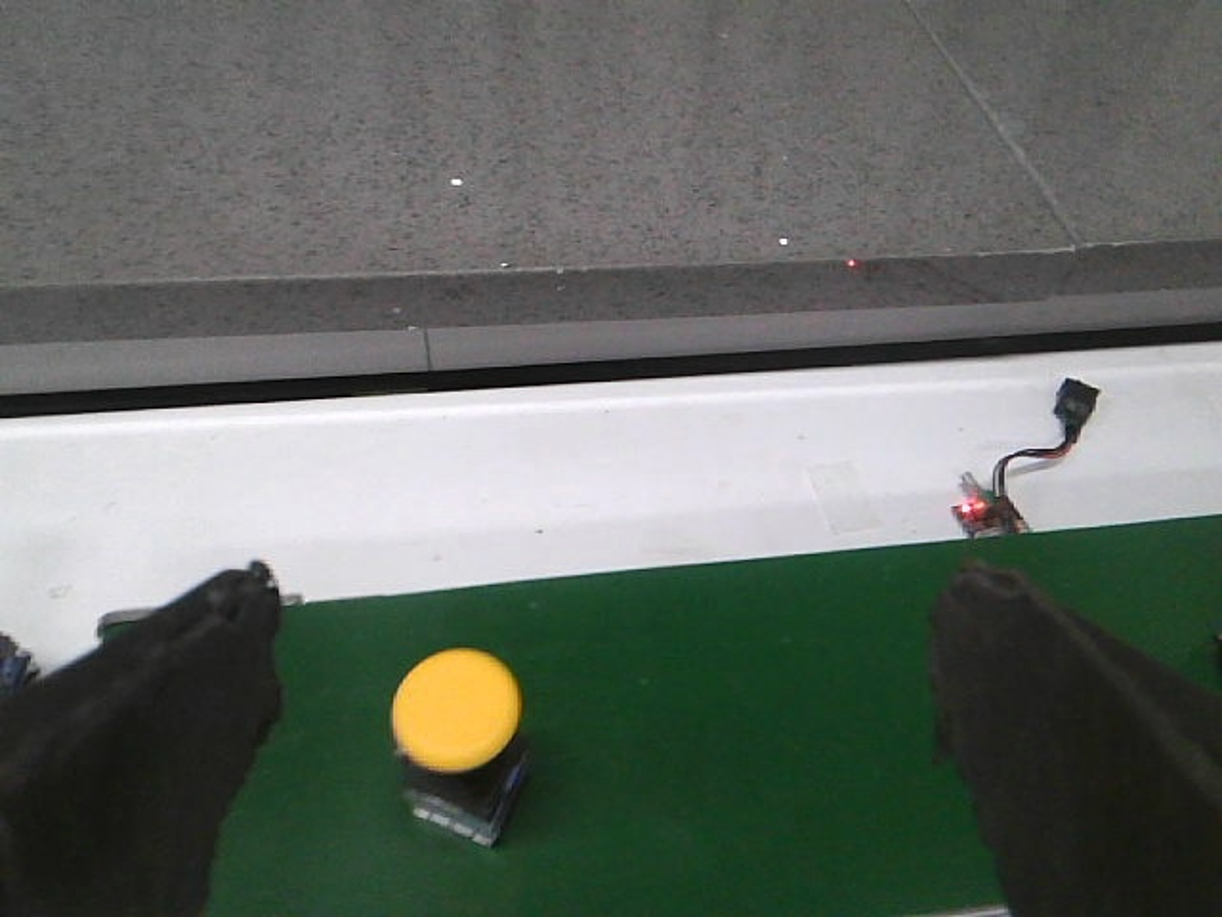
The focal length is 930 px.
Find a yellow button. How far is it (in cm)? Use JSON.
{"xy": [455, 711], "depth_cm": 27.0}
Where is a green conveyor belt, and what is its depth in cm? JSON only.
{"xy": [728, 726], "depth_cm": 36.3}
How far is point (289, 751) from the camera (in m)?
0.346
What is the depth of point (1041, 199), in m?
0.562
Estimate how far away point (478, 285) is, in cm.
49.3
